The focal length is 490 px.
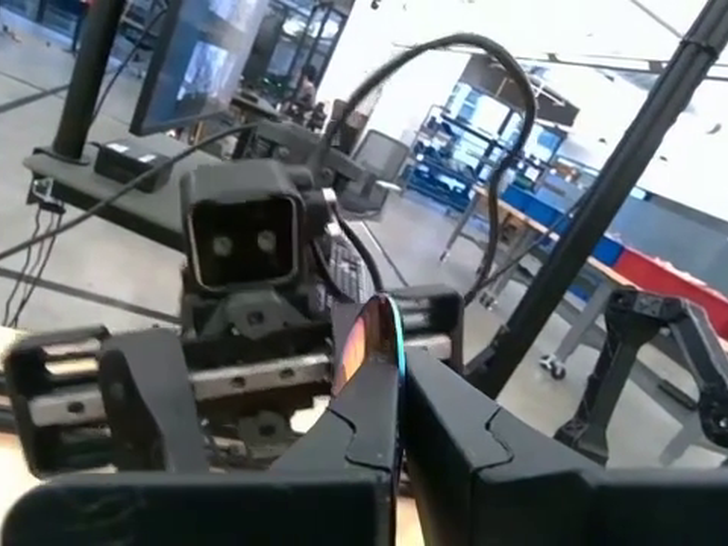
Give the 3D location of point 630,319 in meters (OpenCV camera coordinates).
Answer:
(0.407, 0.071, 0.762)

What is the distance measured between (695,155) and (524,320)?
4866mm

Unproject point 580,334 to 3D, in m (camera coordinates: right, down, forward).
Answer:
(1.756, 0.501, 4.041)

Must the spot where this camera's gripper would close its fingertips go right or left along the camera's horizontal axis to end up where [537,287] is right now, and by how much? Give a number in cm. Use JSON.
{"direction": "right", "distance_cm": 21.0}

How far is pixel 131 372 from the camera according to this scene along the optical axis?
166mm

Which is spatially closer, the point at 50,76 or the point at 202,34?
the point at 202,34

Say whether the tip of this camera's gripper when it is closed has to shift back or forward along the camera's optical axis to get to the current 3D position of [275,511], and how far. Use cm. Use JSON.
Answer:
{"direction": "back", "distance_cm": 7.5}

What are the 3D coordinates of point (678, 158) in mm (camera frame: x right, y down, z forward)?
(2864, -1043, 4548)

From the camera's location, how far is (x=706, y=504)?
0.035 metres

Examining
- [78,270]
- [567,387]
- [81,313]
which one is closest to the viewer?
[81,313]

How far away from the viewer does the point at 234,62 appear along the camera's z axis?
1.165 meters

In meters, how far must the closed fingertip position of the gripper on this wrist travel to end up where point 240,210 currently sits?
0.116

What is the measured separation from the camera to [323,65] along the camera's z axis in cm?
484.9

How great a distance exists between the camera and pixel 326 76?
16.246ft

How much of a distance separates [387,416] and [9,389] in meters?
0.167

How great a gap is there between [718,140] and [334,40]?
140.91 inches

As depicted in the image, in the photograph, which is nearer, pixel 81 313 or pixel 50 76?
pixel 81 313

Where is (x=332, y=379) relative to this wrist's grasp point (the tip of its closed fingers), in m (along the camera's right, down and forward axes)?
(-0.020, 0.026, 0.103)

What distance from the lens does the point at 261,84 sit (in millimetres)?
4798

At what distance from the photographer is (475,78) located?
5050mm

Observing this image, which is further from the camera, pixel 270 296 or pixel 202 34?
pixel 202 34

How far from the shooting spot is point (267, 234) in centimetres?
20.9

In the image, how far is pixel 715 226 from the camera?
14.170 ft

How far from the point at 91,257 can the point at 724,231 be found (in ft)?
15.866

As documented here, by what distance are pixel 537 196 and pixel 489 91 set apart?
1.217m

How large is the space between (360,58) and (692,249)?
3583 mm

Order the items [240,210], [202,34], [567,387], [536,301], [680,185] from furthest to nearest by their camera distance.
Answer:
[680,185] → [567,387] → [202,34] → [536,301] → [240,210]
